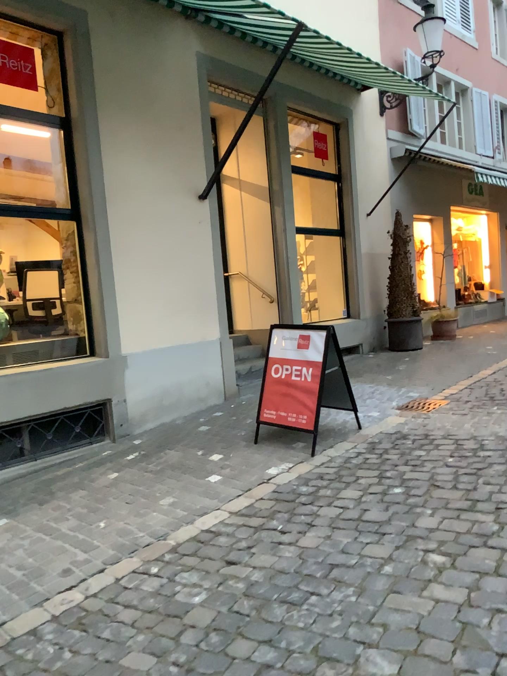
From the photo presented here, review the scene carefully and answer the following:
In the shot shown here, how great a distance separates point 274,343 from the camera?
485 cm

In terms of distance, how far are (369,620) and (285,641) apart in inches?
13.5

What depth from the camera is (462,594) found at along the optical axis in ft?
7.46

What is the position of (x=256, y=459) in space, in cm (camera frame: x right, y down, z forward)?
(3, 102, 445)

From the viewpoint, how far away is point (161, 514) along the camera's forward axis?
11.8 ft

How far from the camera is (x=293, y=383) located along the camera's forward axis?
469 cm

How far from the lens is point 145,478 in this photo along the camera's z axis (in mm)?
4230

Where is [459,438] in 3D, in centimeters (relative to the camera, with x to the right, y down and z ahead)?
(159, 83, 430)

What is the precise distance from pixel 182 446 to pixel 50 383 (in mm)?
1261

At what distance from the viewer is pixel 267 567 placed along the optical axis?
2754mm

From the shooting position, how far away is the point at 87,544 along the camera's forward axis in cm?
329

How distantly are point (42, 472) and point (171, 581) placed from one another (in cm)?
215

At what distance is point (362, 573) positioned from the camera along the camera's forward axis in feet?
8.43

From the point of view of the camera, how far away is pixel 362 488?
11.8 feet

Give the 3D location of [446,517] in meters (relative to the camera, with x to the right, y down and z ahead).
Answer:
(1.03, 1.00, 2.98)

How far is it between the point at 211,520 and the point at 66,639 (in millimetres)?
1168
